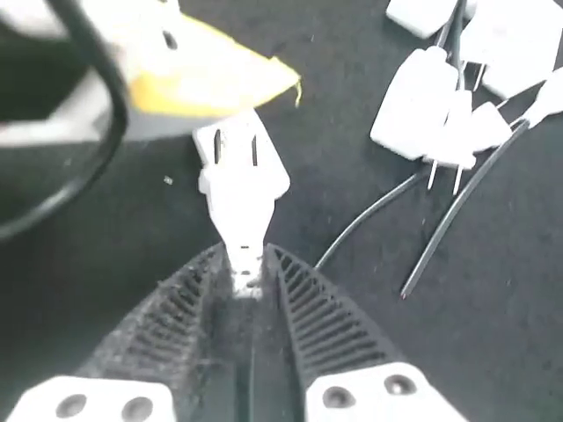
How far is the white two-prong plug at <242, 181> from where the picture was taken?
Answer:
0.120m
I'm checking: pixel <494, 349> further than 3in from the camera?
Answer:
yes
